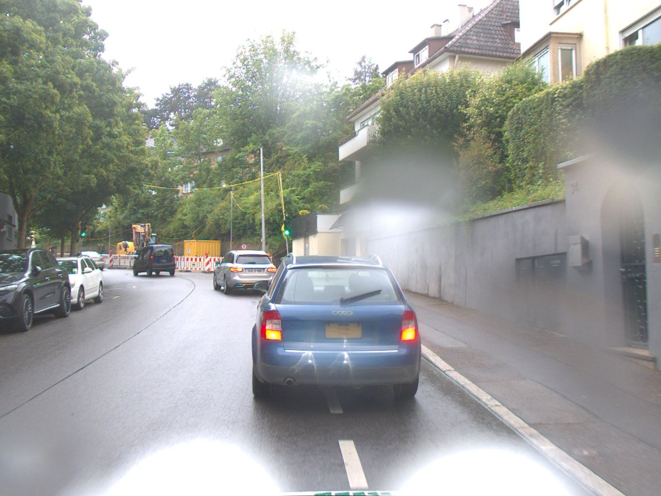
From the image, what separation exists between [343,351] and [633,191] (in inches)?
210

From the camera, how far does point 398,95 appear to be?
72.9ft

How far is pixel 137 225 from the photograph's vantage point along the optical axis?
58378 millimetres

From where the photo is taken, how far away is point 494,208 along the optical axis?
14.8 m

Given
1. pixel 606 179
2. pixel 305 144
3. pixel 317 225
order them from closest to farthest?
pixel 606 179 → pixel 317 225 → pixel 305 144

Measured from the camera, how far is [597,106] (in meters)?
11.6

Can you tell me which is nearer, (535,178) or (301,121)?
(535,178)

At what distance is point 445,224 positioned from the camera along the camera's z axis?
17.3m

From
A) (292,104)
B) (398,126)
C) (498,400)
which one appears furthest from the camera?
(292,104)

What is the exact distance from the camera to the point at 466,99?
2060 centimetres

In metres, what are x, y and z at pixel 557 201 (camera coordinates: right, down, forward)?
(3.81, -0.75, 11.20)

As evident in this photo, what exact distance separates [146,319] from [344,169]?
120 ft

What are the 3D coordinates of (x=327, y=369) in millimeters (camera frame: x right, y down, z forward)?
(-28, 1022, 5905)

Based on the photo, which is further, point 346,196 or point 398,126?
point 346,196

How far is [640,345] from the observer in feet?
29.2

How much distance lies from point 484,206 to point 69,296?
1031 cm

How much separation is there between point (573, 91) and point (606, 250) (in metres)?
4.27

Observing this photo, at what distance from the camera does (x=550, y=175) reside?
13381mm

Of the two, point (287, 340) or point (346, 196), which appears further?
point (346, 196)

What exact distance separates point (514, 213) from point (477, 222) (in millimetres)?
2179

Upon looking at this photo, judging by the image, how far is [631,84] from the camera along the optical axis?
1080 cm

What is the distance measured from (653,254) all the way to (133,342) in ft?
25.6

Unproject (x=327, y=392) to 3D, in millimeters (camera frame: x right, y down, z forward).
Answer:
(-26, 1213, 5877)
